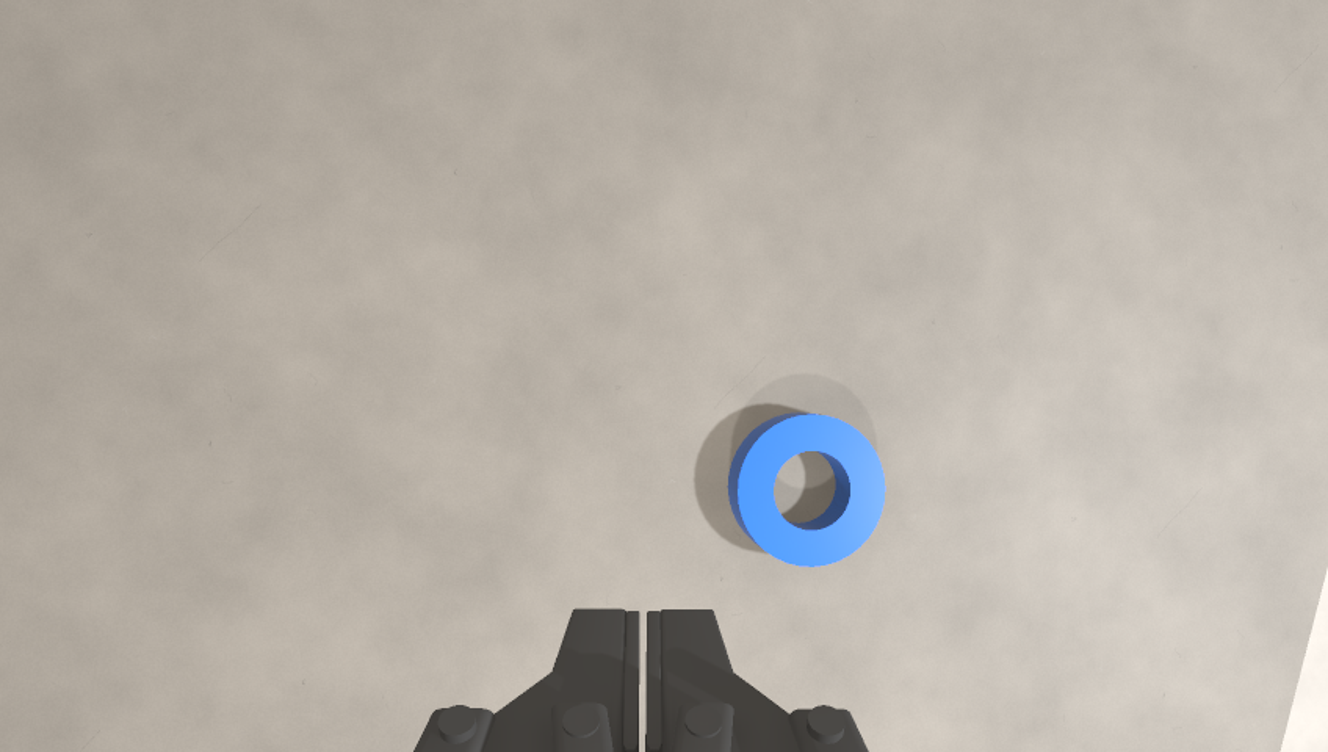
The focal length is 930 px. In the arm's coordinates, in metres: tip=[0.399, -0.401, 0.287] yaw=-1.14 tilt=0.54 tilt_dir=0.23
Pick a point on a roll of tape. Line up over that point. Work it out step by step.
Roll of tape: pixel (846, 503)
Spot straight below the gripper: (572, 481)
Error right in the picture: about 0.110 m
Error up in the picture: about -0.008 m
Picture right, in the arm's axes = (cos(yaw), sin(yaw)) = (cos(-1.14), sin(-1.14)) = (0.418, -0.909)
Picture up, in the arm's axes = (-sin(yaw), cos(yaw)) = (0.909, 0.418)
Move = error right * picture right + error up * picture up = 0.110 * (0.418, -0.909) + (-0.008) * (0.909, 0.418) = (0.039, -0.103) m
Target = tip + move = (0.399, -0.401) + (0.039, -0.103) = (0.438, -0.504) m
Distance to move = sqrt(0.039^2 + (-0.103)^2) = 0.110 m
Lined up already (within 0.02 m)? 0.110 >= 0.02, so no
